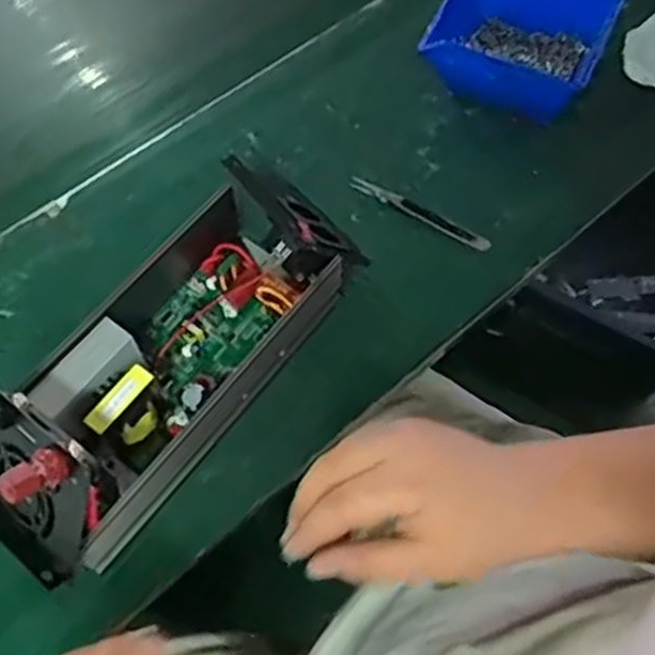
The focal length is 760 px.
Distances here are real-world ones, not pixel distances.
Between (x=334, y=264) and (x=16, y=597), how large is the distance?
0.283m

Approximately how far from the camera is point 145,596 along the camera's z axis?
461mm

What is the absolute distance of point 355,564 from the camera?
37.9 centimetres

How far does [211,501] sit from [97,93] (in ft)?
6.483

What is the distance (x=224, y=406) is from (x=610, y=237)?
36.88 inches

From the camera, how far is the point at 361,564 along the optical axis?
379 mm

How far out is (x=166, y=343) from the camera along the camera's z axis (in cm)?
52.3

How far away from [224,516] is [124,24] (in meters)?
2.122

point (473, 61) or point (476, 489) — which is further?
point (473, 61)

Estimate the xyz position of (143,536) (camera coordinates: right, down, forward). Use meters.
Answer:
(-0.113, 0.129, 0.469)

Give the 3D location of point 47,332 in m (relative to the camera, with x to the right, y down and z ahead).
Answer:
(-0.194, 0.004, 0.525)

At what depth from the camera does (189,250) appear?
1.850ft

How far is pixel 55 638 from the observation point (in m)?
0.447

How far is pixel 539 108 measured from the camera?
0.600m

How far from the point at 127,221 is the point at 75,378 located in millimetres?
159

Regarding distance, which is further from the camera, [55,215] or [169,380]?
[55,215]

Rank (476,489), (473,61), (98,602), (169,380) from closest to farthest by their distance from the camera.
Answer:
(476,489) < (98,602) < (169,380) < (473,61)

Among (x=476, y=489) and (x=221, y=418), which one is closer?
(x=476, y=489)

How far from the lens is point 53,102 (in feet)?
6.766

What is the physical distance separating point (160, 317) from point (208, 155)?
0.498 ft

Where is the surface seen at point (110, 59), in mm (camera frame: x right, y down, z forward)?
(-659, -815, 2289)

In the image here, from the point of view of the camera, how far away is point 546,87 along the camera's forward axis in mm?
582

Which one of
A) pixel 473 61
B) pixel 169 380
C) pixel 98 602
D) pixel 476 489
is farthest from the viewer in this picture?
pixel 473 61
